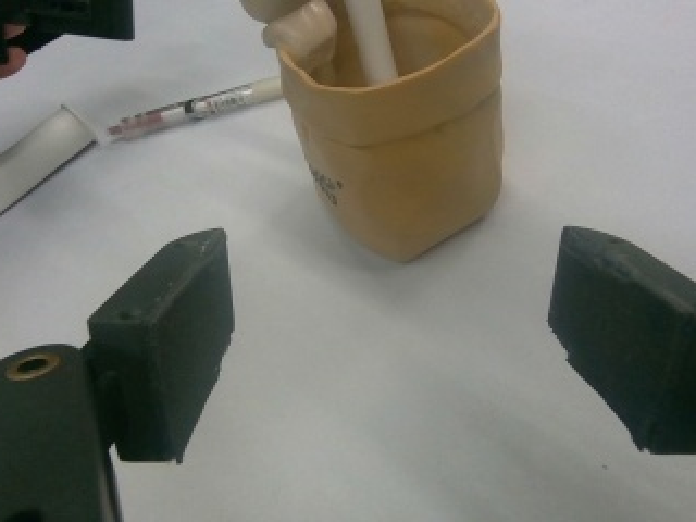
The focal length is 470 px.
Prompt: What's the depth to the flat white strip at <14, 166>?
Response: about 269 millimetres

Prompt: How far is the cup at <409, 142> away from the point at <531, 394>?
Response: about 84 millimetres

Prompt: What depth does the camera see the cup at <409, 142> at?
Response: about 139 millimetres

Prompt: distance from camera to the point at <529, 477>?
Response: about 128 millimetres

Prompt: Check which of the point at <405, 423> and the point at <183, 192> is farther from the camera.
Response: the point at <183, 192>

Prompt: If you measured from the camera, would the point at <531, 394> or the point at <259, 381> be closer?
Response: the point at <531, 394>

Prompt: What is the depth value of the point at <185, 77>?
Response: about 329 millimetres

Prompt: Find the depth of the point at <246, 449>.
Response: about 152 millimetres

